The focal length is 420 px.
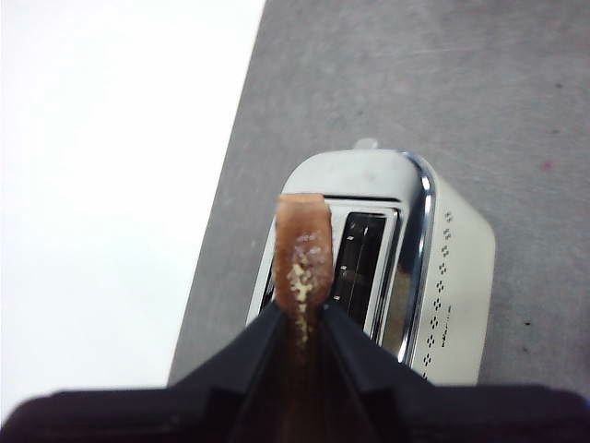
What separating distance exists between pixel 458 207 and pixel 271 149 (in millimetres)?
423

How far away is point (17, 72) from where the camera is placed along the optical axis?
1.760 ft

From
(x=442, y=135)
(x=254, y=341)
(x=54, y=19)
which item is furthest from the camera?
(x=54, y=19)

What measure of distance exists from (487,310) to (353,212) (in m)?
0.17

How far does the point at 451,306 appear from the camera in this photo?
33.1 centimetres

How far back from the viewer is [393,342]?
0.29m

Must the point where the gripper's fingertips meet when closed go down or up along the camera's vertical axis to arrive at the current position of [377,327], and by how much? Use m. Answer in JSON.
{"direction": "down", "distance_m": 0.048}

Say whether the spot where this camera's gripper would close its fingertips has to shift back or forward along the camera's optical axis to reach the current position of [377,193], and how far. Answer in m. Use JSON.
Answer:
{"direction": "forward", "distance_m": 0.197}

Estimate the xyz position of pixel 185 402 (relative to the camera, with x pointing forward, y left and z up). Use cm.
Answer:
(5.5, 1.5, -2.4)

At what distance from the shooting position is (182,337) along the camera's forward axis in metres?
0.73

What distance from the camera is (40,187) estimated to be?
22.24 inches

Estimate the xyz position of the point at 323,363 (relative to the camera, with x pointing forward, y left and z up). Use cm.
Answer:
(11.1, -0.6, -3.7)

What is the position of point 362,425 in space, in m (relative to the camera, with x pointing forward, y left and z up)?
(0.075, -0.011, -0.036)

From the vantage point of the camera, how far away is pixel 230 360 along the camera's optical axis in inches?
3.48

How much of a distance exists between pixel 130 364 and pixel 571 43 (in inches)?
28.94

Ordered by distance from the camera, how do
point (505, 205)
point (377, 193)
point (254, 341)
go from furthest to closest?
1. point (505, 205)
2. point (377, 193)
3. point (254, 341)

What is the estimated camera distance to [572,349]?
372 millimetres

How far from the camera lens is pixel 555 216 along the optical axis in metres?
0.41

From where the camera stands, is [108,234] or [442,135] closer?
[442,135]

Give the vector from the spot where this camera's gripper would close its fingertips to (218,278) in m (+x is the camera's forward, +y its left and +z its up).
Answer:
(0.575, 0.142, -0.068)

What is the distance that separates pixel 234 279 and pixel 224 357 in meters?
0.60

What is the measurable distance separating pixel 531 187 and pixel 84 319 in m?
0.61

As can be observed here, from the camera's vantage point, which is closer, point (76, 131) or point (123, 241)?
point (76, 131)

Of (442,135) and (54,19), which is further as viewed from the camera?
(54,19)

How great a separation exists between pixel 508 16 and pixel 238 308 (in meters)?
0.54

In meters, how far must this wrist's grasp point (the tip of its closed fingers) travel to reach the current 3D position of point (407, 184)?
0.21

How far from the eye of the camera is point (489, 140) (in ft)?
1.56
